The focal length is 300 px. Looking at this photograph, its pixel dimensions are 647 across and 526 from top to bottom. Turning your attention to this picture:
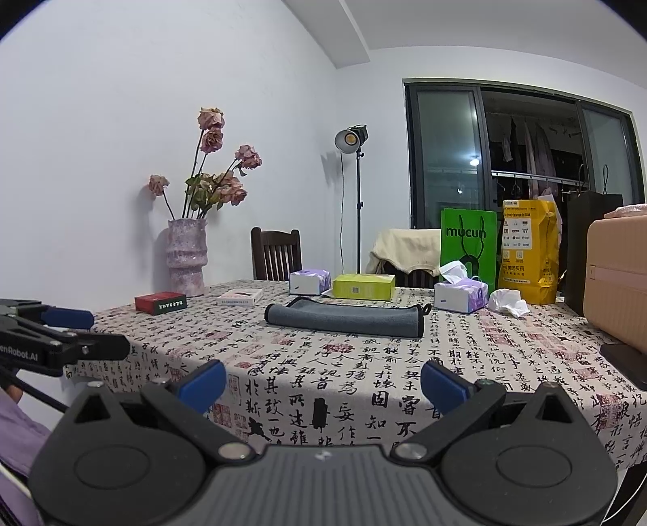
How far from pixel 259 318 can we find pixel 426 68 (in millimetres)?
2591

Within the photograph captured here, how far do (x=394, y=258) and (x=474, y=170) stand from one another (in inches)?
47.64

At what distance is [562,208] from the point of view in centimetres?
242.5

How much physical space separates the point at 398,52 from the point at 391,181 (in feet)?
4.227

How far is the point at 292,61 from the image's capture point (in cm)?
153.1

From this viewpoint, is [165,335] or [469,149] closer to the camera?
[165,335]

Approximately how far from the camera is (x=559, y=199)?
242.0 centimetres

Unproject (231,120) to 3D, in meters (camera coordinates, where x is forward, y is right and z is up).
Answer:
(1.121, -0.410, 0.749)

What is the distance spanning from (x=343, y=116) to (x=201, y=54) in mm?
1638

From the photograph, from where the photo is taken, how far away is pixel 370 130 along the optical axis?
2.221m

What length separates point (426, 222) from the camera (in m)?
2.338

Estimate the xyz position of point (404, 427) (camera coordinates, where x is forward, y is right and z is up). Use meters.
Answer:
(0.294, 0.086, -0.148)

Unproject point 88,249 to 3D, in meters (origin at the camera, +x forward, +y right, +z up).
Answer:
(0.612, -0.633, 0.113)

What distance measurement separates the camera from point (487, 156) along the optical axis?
6.577 ft

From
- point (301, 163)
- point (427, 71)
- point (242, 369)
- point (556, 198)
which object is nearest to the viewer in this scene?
point (242, 369)

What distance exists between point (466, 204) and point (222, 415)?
2406mm

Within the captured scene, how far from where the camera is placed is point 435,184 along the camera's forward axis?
2.259 m

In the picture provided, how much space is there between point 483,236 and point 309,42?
203.1 centimetres

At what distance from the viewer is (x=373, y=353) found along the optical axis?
428 millimetres

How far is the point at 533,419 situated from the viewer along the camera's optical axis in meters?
0.060

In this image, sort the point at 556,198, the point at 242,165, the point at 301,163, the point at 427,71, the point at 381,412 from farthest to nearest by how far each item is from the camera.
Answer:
the point at 556,198 → the point at 427,71 → the point at 301,163 → the point at 242,165 → the point at 381,412

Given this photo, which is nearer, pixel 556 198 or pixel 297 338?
pixel 297 338

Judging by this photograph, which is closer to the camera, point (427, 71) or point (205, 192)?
point (205, 192)
